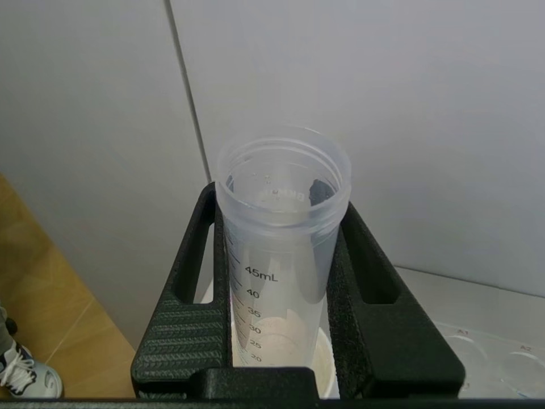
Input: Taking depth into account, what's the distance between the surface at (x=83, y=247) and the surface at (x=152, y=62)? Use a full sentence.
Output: Taking depth into account, the surface at (x=83, y=247) and the surface at (x=152, y=62) are 50.9 centimeters apart.
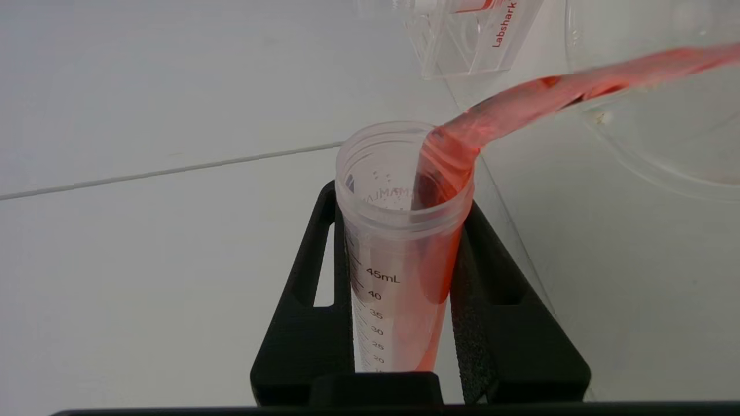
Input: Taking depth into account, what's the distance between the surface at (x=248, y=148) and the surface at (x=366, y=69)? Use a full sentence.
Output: Taking depth into account, the surface at (x=248, y=148) and the surface at (x=366, y=69) are 17.5 centimeters apart.
